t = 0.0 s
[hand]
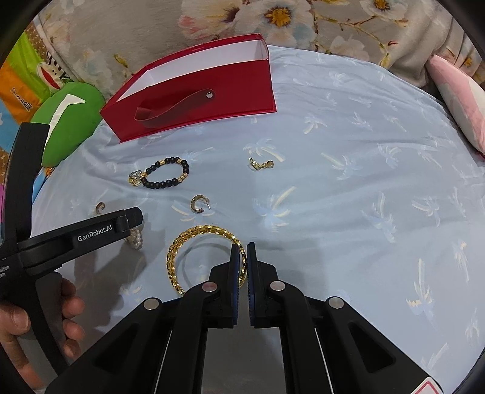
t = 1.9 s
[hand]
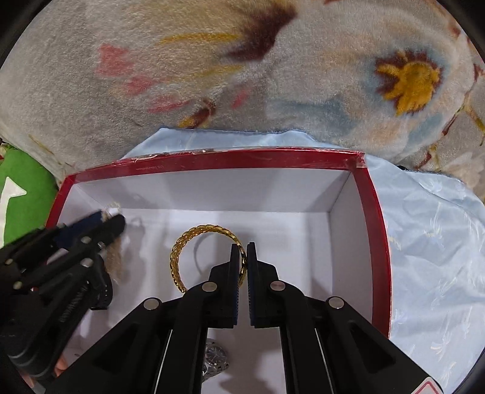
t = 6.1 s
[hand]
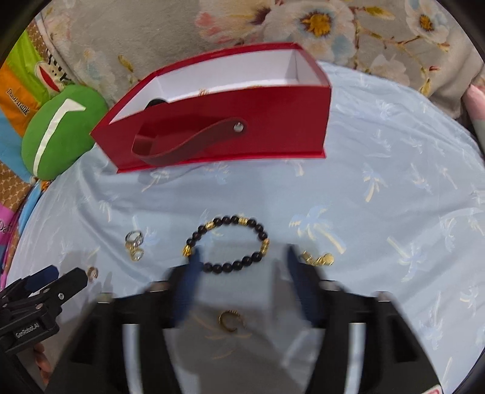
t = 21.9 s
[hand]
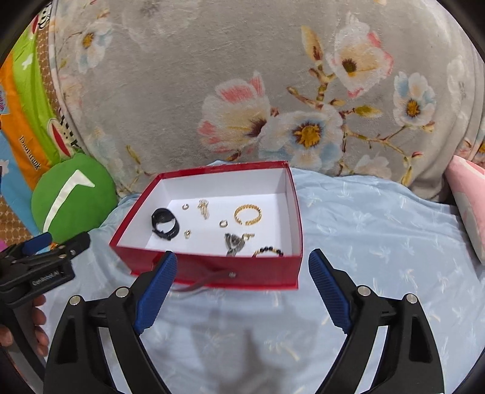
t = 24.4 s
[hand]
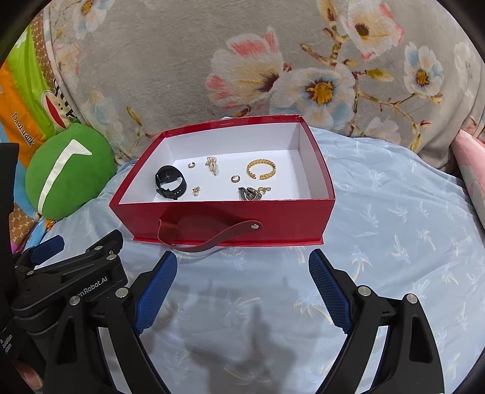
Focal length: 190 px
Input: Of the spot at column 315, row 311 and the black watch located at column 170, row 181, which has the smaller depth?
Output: The spot at column 315, row 311 is in front.
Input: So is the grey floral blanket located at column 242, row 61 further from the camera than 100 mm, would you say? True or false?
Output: true
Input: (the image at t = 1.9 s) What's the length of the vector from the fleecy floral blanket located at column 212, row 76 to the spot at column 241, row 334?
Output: That's roughly 213 mm.
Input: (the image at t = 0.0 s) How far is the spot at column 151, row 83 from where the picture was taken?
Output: Looks like 406 mm.
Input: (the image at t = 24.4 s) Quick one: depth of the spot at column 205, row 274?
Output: Around 240 mm.
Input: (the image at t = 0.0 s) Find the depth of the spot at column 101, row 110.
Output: I'd estimate 252 mm.
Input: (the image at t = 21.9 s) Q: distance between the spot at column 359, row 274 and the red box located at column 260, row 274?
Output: Roughly 179 mm in a straight line.
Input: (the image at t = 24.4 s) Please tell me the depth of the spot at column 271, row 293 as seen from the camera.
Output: 210 mm.
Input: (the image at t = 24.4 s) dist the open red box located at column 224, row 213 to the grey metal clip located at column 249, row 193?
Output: Estimated: 110 mm.
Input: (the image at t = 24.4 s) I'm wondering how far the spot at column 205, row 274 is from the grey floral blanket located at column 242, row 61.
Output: My estimate is 400 mm.
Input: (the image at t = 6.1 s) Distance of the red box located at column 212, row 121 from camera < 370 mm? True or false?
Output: true
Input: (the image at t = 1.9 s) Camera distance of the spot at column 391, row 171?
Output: The camera is 156 mm from the spot at column 391, row 171.
